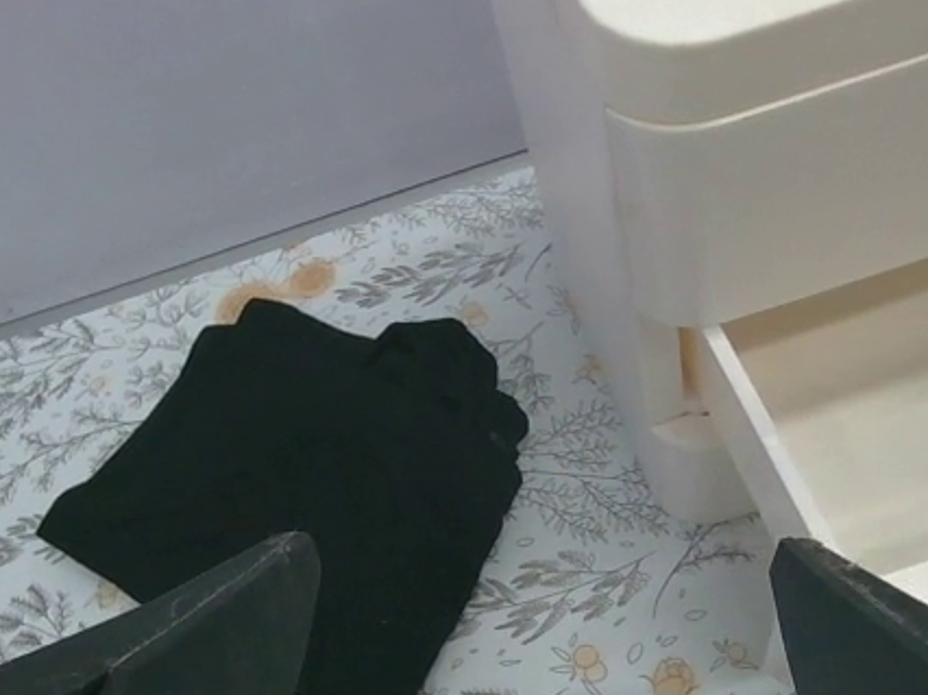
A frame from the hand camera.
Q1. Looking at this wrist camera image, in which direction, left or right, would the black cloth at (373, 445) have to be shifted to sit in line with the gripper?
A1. right

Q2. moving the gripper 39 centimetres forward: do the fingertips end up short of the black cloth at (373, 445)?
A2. no

